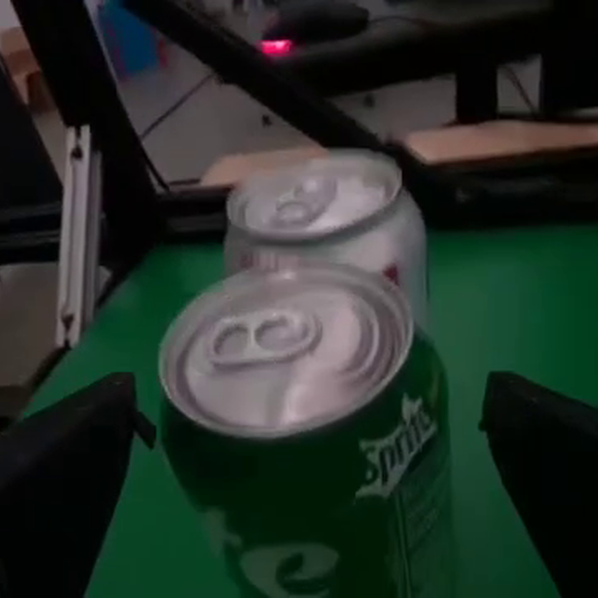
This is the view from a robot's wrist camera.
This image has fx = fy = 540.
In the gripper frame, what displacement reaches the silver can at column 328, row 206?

The TCP reaches the silver can at column 328, row 206 after a tool-frame translation of 1.2 centimeters to the right, 2.6 centimeters up and 6.9 centimeters forward.

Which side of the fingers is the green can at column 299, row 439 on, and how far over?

The left-right offset of the green can at column 299, row 439 with respect to the end effector is 0.3 centimeters to the left.

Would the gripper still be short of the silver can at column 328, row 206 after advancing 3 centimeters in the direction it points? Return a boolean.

true

